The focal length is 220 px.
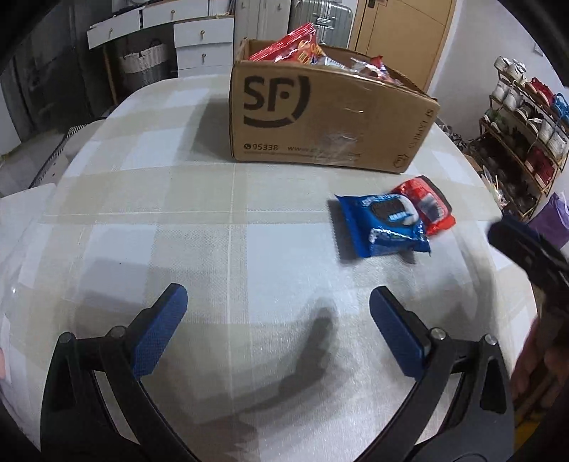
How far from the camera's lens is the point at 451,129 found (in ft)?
4.44

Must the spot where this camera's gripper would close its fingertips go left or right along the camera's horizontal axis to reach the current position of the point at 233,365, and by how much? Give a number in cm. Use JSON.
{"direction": "left", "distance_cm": 3.2}

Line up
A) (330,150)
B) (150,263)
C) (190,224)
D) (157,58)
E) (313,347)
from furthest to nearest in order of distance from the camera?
1. (157,58)
2. (330,150)
3. (190,224)
4. (150,263)
5. (313,347)

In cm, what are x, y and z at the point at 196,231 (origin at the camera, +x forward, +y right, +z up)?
(19.6, -7.6, -0.7)

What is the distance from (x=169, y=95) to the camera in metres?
0.37

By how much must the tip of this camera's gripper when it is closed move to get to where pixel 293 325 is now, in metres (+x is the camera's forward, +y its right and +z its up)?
(0.027, 0.013, -0.043)

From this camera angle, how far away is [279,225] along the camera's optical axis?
20.9cm

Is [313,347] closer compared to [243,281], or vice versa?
[313,347]

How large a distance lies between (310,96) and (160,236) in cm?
19.2

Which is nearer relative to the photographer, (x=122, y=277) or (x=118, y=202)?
(x=122, y=277)

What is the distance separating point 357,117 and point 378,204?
9.1cm

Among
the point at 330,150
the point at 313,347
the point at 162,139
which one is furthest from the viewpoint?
the point at 162,139

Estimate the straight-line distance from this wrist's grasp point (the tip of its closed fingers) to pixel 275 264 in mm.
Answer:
55

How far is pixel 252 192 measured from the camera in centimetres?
22.9

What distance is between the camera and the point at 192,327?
147 millimetres

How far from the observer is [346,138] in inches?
8.57

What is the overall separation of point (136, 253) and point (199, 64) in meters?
1.39

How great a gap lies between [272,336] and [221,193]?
0.15m

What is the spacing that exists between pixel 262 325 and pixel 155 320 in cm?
9.7

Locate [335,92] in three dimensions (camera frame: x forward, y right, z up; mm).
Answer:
(170, 54, 121)

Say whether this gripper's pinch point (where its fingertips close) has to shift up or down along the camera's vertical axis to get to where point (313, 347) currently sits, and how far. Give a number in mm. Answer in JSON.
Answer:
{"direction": "down", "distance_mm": 60}

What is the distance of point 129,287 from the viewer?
156mm

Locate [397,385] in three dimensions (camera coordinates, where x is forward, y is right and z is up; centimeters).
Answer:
(12.8, 10.1, -13.6)

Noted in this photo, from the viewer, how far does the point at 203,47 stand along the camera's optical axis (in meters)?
0.94

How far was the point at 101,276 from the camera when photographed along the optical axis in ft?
0.51

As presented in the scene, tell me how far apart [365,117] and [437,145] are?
31.8 cm
